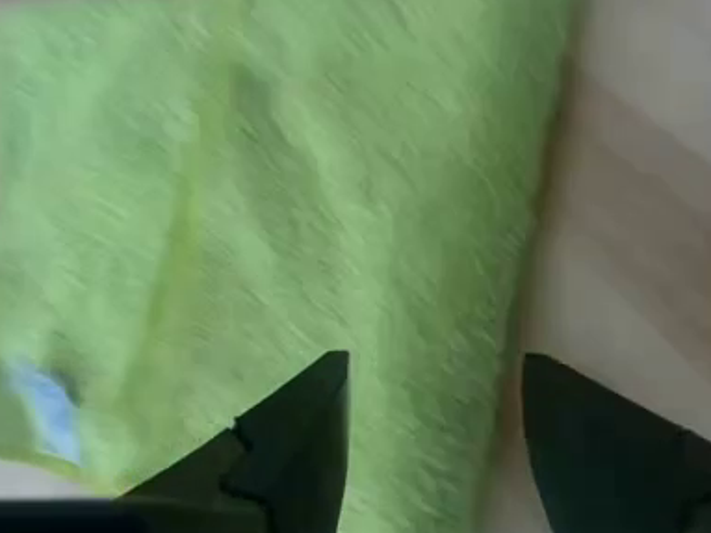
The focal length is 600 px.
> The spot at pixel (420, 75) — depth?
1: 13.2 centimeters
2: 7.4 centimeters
1
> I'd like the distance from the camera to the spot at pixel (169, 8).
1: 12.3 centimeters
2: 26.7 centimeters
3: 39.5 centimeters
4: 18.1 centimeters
4
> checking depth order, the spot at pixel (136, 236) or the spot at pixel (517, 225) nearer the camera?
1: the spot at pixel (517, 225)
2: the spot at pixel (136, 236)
1
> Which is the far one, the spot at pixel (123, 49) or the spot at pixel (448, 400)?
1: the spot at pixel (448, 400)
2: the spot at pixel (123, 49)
2
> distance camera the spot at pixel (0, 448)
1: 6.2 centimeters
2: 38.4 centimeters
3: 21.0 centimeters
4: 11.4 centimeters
3
